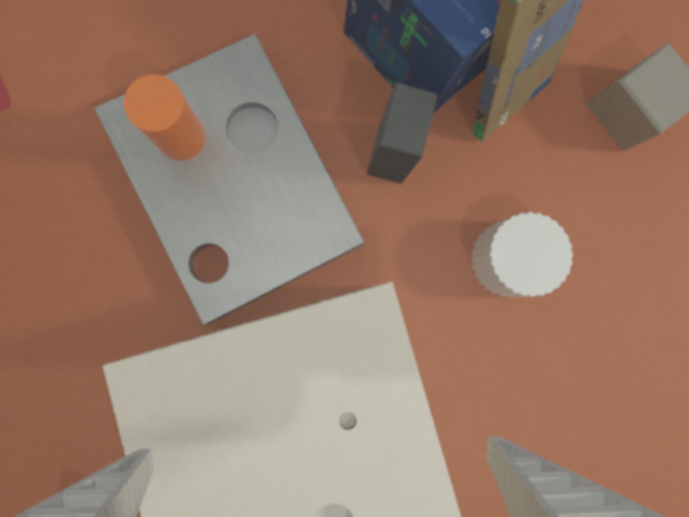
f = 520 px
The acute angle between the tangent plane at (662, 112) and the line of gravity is 90 deg.
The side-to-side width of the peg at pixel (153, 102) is 24 millimetres.
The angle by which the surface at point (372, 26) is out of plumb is 0 deg.
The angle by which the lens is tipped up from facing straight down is 6 deg.
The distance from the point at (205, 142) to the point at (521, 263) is 163 millimetres.
